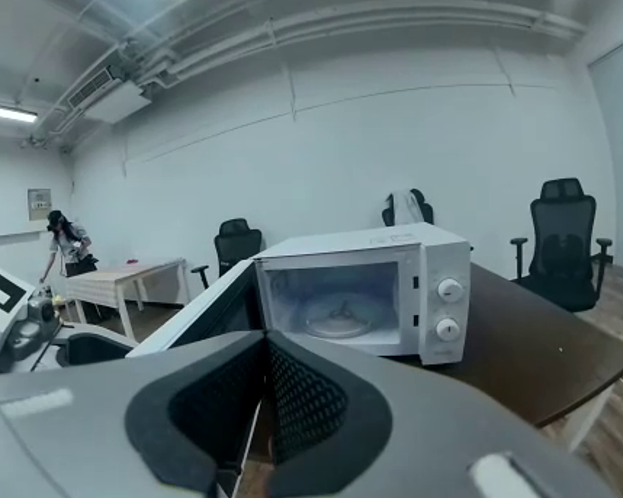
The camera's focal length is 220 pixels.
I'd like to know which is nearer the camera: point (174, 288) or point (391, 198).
Point (391, 198)
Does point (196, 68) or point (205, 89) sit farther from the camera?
Point (205, 89)
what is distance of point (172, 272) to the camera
246 centimeters
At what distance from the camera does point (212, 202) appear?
225 centimeters
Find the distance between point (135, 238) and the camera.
250 centimeters
